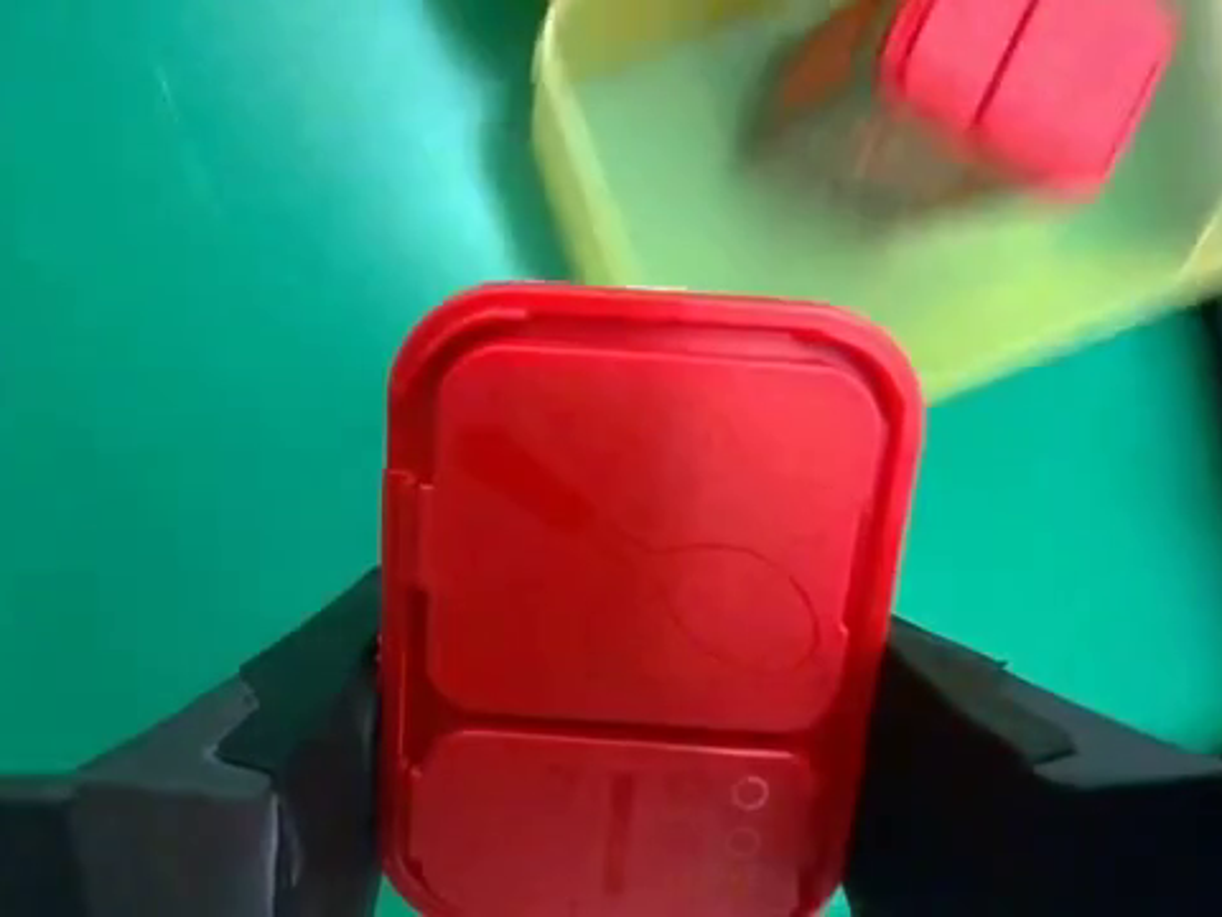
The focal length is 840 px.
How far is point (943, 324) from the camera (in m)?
0.249
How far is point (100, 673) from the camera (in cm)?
25.9
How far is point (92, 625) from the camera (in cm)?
25.6
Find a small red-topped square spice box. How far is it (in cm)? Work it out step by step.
Pixel: (645, 599)
Edges: (383, 598), (890, 610)
Apparent size = √((890 − 383)² + (610 − 598)²) = 507 px
Real size ≈ 4.6 cm
Depth = focal length × real size ÷ apparent size = 840 × 4.6 ÷ 507 = 7.6 cm
